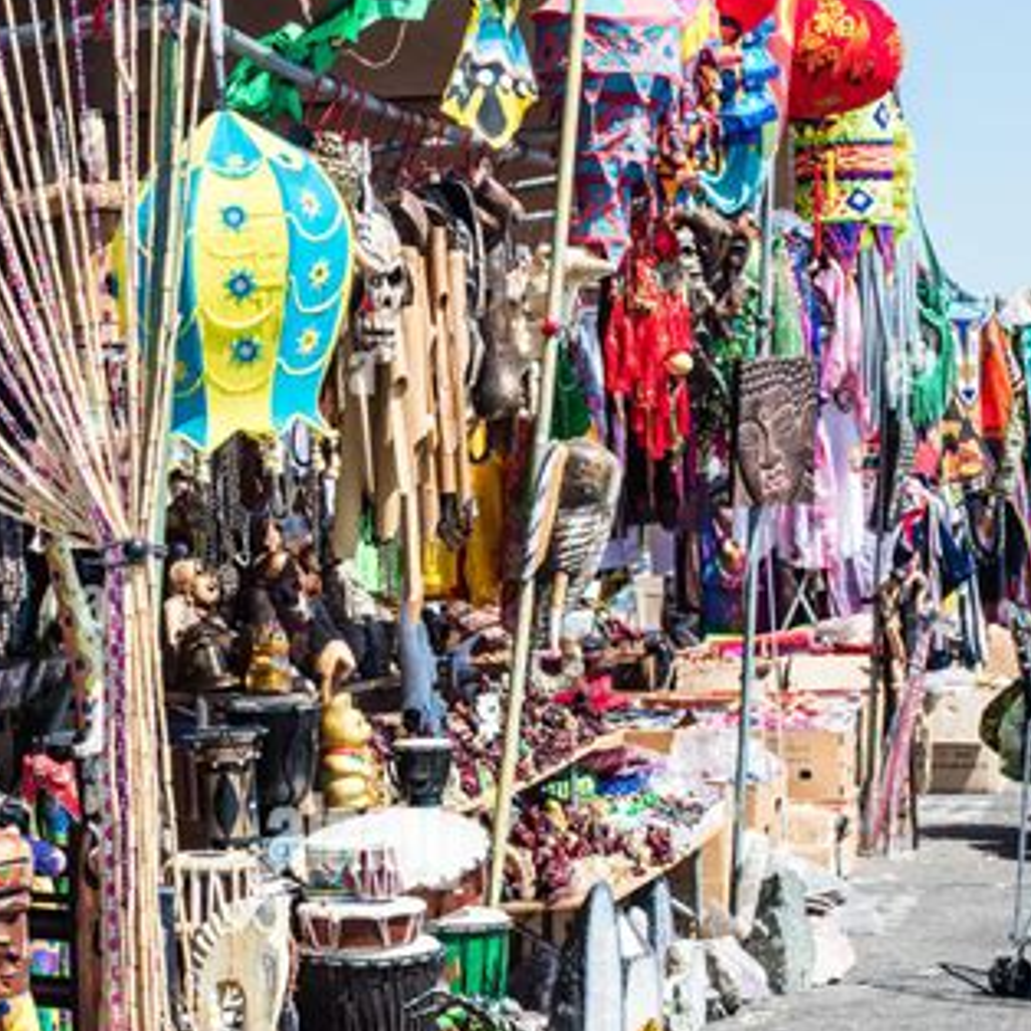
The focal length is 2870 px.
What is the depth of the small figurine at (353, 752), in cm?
907.8
